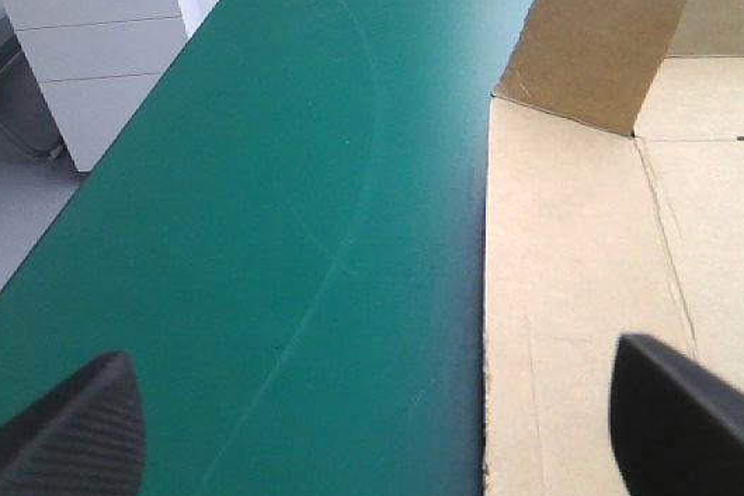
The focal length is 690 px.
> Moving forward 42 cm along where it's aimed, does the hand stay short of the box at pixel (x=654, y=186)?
No.
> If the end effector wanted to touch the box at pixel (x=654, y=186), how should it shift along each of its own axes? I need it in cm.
17.4 right, 6.2 down and 29.5 forward
